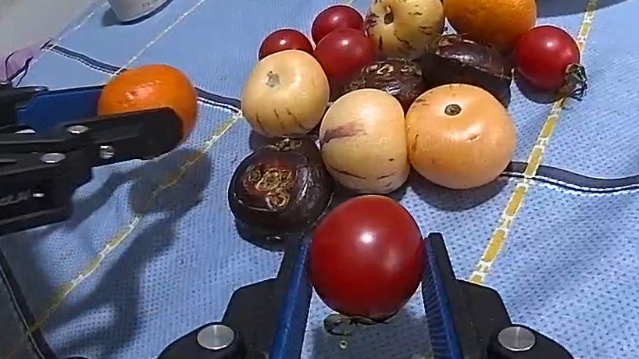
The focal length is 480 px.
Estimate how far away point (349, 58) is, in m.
0.235
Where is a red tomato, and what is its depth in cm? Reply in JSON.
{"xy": [365, 256], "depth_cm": 10.8}
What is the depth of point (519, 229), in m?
0.165
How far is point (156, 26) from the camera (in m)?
0.391
